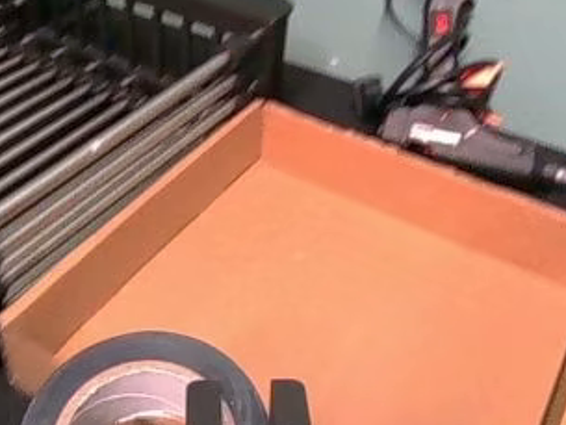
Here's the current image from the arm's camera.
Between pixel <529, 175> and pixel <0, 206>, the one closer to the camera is pixel <0, 206>.
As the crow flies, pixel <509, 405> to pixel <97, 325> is 182 millimetres.
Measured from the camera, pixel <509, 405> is 319 millimetres away.
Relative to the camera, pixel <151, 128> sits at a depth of 348 millimetres.
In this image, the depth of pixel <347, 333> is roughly 342 millimetres.
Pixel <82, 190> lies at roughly 308 millimetres from the camera.
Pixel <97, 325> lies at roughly 331 millimetres from the camera.
